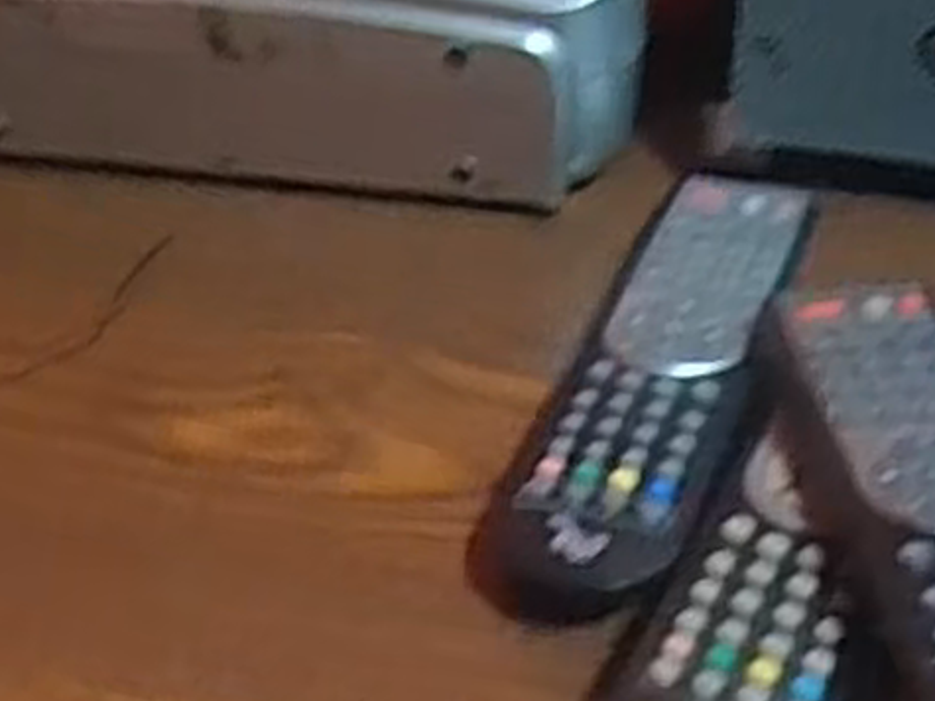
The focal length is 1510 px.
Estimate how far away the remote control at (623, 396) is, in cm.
44.7
